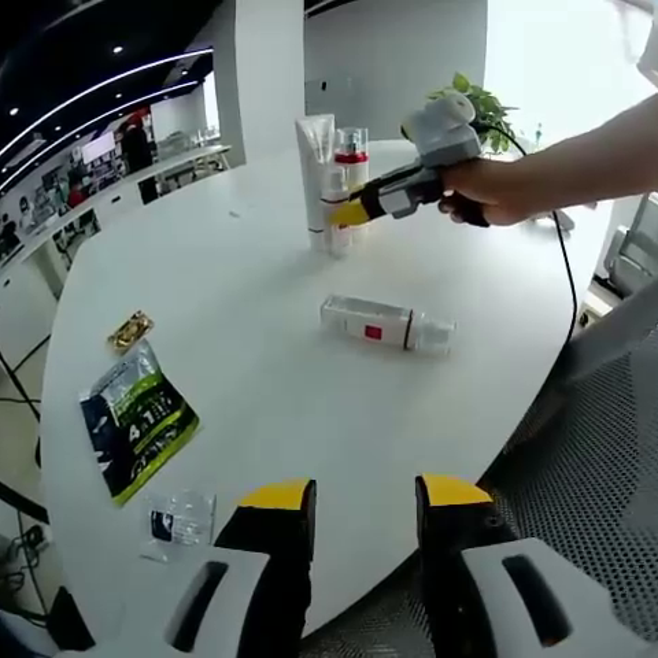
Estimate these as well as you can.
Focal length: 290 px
Which way would a fan aimed from the white bottle at column 370, row 321 at the small gold packet at column 136, row 328 push the air, left or right as seen by the camera?
=> Left.
Swinging the camera right or left would put the green packet at column 139, row 418 closer to the centre of view. Which is it?
=> Left.
If a person looks straight into the lens, is the white bottle at column 370, row 321 on their left side relative to the small gold packet at column 136, row 328?
=> Yes.
